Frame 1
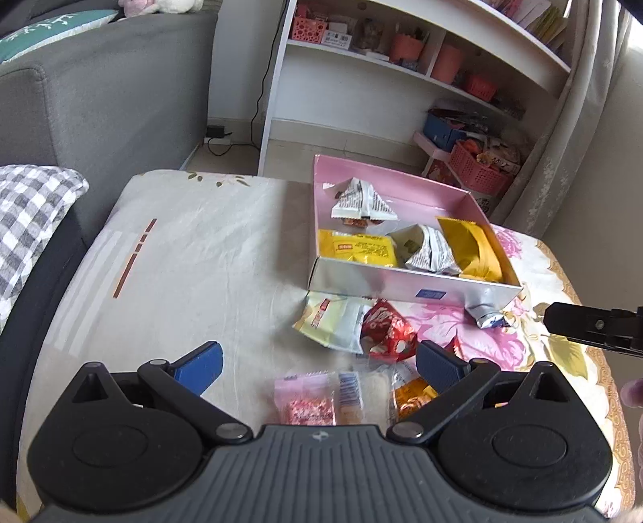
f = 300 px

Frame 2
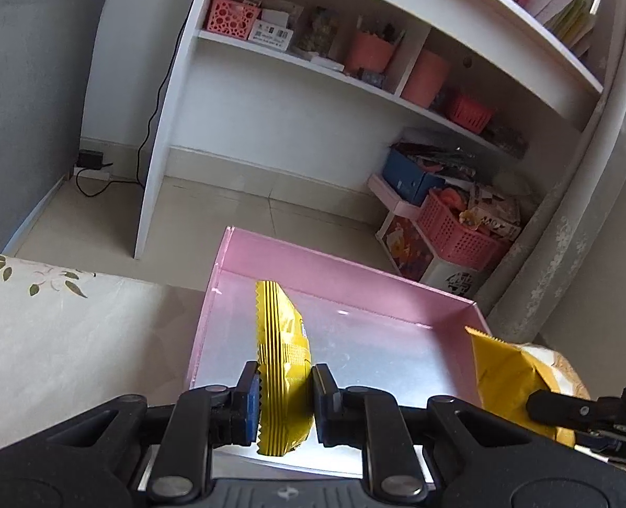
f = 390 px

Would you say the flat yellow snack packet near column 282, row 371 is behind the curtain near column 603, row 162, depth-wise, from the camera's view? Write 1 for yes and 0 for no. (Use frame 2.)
0
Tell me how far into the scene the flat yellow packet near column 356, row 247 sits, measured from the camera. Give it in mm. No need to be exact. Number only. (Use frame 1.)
302
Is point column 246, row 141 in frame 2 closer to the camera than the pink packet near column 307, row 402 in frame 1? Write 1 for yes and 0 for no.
0
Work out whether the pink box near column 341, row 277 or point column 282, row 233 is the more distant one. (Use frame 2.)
point column 282, row 233
